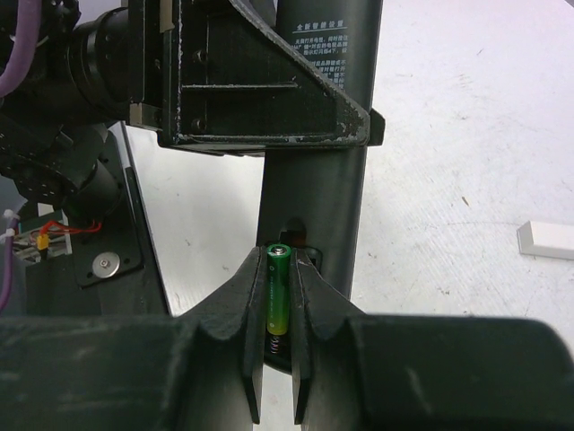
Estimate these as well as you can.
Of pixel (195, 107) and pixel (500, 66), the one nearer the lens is pixel (195, 107).
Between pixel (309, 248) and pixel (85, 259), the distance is 32.0 centimeters.
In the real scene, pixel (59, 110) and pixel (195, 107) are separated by 12.0 centimeters, point to point.
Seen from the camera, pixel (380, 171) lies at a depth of 42.4 centimeters.
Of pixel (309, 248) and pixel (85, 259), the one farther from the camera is pixel (85, 259).
